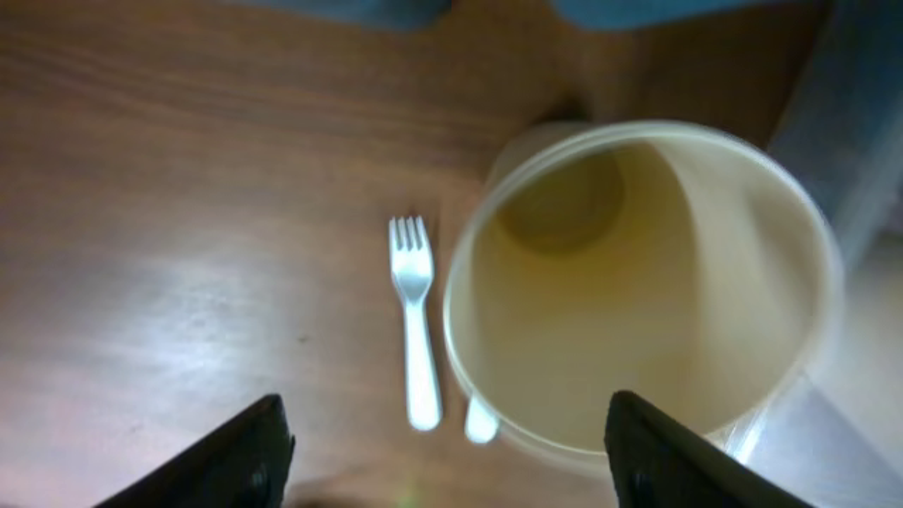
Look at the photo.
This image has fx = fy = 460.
### How much farther forward along the gripper's pointing direction is the fork near (409,240) than the fingertips?
18.9 cm.

### The fork near (409,240), relative to the gripper: left side or right side?
Left.

